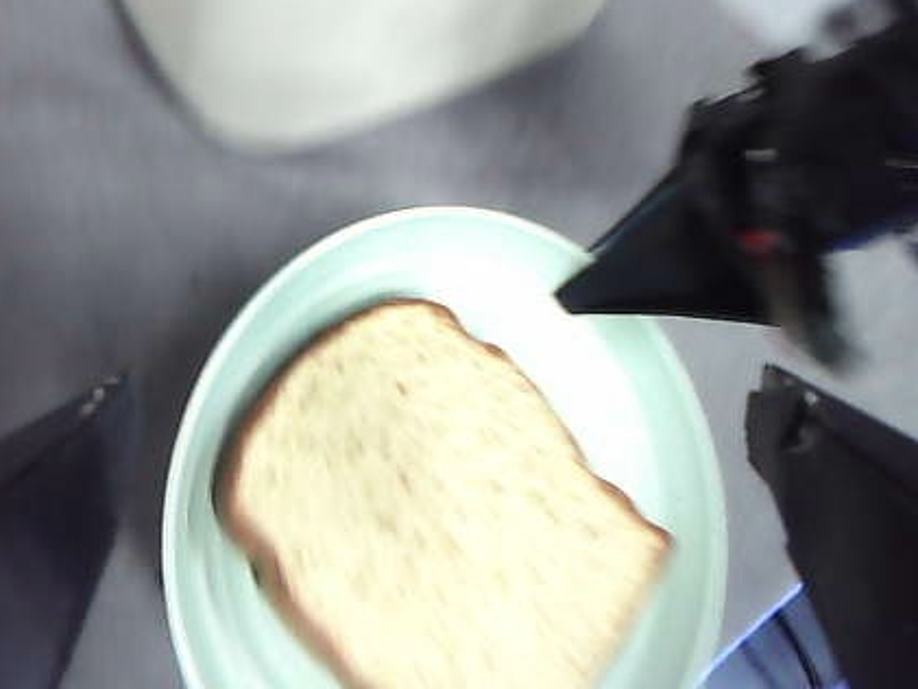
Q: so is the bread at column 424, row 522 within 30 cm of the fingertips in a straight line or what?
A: yep
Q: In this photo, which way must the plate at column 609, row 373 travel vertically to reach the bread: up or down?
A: down
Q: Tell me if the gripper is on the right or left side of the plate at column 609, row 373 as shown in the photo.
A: left
